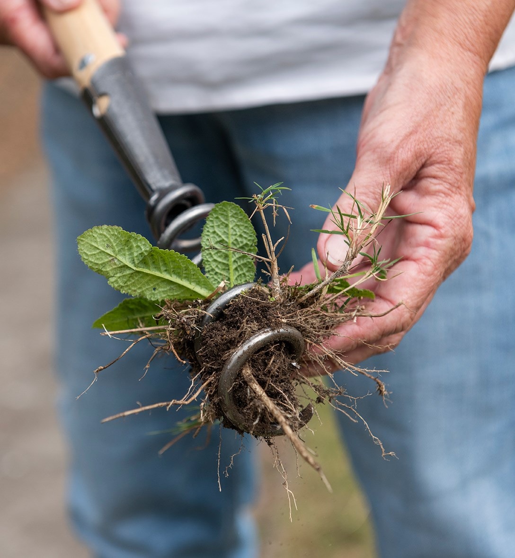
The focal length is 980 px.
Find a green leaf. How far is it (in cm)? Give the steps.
Pixel: (140, 266)
Edge pixels: (77, 239), (210, 293)
Size in pixels = √((210 − 77)² + (293 − 239)²) = 144 px
Physical size ≈ 7.0 cm
Distance = focal length × physical size / size in pixels = 980 × 7.0 / 144 = 47.6 cm
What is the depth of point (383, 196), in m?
0.47
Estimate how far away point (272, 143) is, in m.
0.61
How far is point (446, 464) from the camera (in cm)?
61.7
